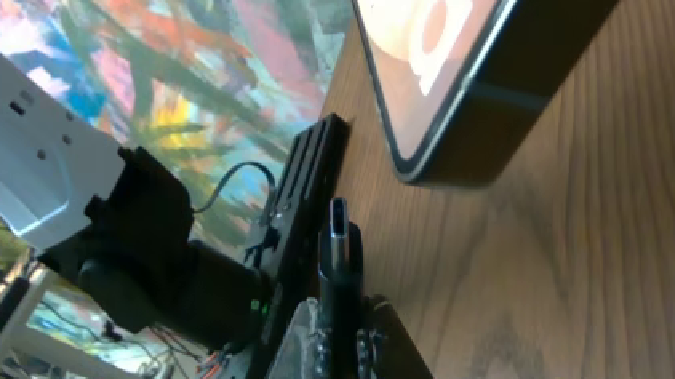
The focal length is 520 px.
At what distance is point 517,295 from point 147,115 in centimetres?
109.5

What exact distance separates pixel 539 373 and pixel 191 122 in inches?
41.90

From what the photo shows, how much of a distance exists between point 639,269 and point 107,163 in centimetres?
27.7

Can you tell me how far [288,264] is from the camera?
0.389m

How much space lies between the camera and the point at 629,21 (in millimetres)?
291

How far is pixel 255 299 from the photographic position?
36.7 centimetres

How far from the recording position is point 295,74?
0.977 metres

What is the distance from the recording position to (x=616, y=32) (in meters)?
0.294

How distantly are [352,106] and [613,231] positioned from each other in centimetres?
31.7

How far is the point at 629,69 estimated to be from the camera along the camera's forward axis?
0.894ft

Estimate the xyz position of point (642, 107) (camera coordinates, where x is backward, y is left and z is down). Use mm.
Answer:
(-254, -150, -40)

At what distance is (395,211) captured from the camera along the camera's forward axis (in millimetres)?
364

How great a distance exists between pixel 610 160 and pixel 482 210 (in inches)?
2.91

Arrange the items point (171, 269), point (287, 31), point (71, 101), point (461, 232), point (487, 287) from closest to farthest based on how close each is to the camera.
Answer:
point (487, 287)
point (461, 232)
point (171, 269)
point (287, 31)
point (71, 101)

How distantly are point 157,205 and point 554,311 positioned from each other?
23.4cm

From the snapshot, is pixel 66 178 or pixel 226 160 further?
pixel 226 160

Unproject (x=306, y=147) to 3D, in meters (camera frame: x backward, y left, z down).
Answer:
(-0.491, 0.030, -0.040)

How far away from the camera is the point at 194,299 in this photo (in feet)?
1.129

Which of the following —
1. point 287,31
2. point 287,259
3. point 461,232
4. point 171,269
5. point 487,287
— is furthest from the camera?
point 287,31

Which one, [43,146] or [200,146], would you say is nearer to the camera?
[43,146]

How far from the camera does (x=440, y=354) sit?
0.884 ft

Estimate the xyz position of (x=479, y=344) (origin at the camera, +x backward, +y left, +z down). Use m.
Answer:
(-0.255, -0.068, 0.074)

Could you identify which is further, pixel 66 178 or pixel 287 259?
pixel 287 259
